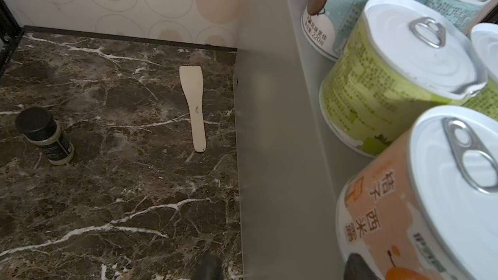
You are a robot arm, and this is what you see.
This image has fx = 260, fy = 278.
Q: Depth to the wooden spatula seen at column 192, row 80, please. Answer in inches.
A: ~23.6in.
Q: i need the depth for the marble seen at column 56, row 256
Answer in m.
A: ~0.376m.
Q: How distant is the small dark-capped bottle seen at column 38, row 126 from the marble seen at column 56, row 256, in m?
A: ~0.176m.
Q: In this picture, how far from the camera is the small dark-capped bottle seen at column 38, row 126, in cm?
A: ~36.2cm.
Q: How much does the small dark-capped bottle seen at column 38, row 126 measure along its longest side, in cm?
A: ~10.3cm.
